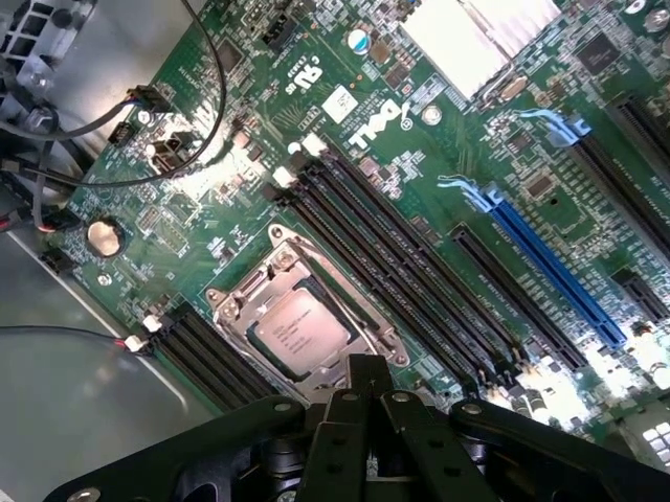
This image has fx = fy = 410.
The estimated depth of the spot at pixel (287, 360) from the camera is 0.230 meters.
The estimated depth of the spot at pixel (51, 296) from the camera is 0.237 meters.
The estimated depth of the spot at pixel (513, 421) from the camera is 0.097 meters.
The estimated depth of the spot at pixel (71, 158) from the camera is 0.247 meters.
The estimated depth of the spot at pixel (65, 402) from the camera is 0.205 meters.
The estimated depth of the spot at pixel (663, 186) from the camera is 0.174 meters.
